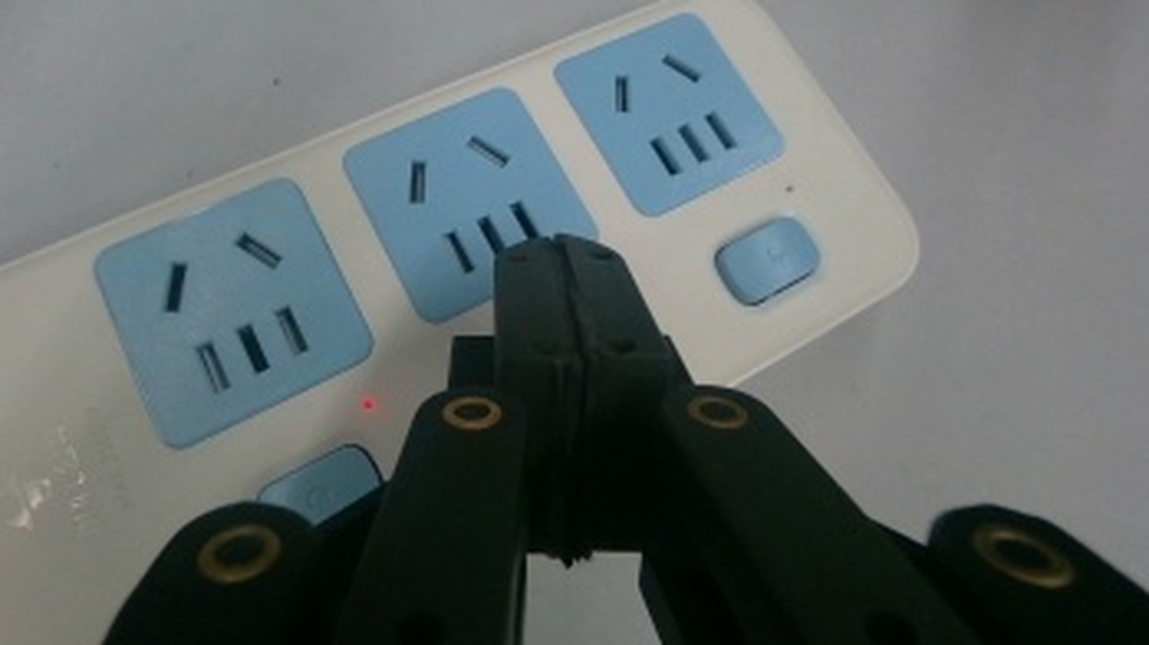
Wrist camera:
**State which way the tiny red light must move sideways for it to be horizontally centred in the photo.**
right

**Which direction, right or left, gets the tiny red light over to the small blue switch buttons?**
right

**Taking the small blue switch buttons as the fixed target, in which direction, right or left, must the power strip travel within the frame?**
right

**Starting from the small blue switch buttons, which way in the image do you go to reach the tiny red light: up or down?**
down

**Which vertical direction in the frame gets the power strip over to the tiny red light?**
down

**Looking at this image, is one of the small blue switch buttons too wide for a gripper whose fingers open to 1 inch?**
No

